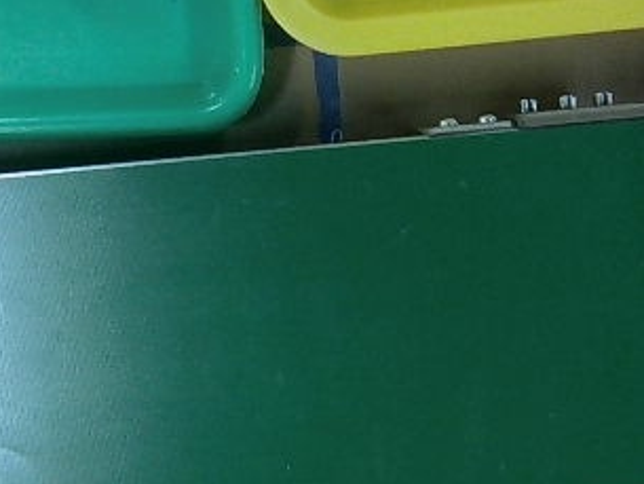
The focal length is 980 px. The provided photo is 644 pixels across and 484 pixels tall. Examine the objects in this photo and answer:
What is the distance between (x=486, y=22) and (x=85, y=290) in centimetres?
19.1

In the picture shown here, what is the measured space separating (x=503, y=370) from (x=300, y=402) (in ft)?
0.262

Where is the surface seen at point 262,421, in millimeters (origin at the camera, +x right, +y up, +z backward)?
(-23, -70, -381)

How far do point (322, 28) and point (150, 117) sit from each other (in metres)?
0.079

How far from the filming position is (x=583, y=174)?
1.202 feet

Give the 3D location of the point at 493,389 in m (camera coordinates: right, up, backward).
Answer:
(0.067, -0.058, -0.377)

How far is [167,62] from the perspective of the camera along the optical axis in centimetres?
43.2

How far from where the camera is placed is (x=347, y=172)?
1.209 ft

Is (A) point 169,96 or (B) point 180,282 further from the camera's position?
(A) point 169,96

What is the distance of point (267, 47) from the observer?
43.1 centimetres

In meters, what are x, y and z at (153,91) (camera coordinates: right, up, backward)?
(-0.072, 0.064, -0.429)

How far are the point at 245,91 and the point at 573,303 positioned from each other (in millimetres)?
157

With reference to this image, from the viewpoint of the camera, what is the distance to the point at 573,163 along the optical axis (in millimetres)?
366

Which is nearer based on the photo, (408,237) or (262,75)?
(408,237)

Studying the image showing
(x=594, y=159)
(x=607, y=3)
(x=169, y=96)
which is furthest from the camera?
(x=169, y=96)

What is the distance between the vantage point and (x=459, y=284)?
0.373m

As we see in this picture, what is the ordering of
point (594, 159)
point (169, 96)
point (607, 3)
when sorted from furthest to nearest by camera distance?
point (169, 96) > point (607, 3) > point (594, 159)

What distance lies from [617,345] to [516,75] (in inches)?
5.09

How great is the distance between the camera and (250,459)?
1.255 feet

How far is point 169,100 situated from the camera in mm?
420

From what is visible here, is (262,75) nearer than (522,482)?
No

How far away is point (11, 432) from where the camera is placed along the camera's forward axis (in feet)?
1.261

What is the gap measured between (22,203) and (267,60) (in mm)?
124
